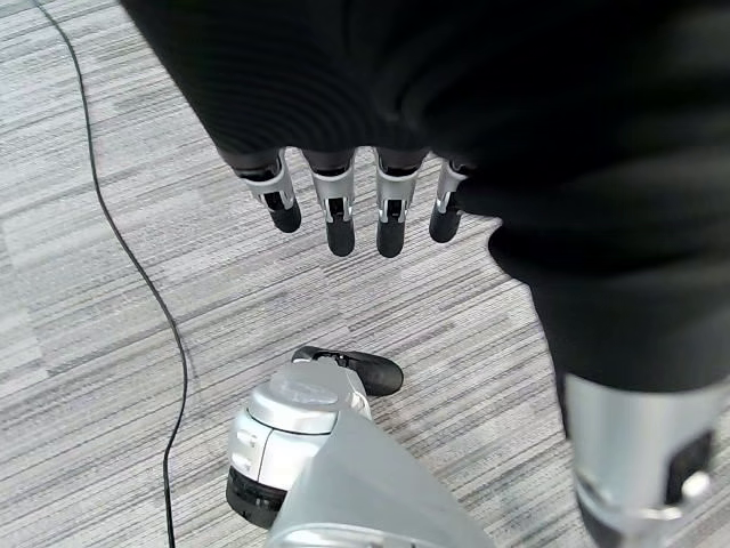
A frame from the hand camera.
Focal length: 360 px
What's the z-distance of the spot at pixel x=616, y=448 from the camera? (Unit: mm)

70 millimetres

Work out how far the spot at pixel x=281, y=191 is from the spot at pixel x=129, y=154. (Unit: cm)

63.4 centimetres

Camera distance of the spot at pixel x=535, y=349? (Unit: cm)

62.6 centimetres

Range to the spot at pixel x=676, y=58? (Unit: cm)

3.9 centimetres

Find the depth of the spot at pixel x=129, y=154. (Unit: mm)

612 millimetres

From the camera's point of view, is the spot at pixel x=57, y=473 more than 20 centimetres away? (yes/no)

yes

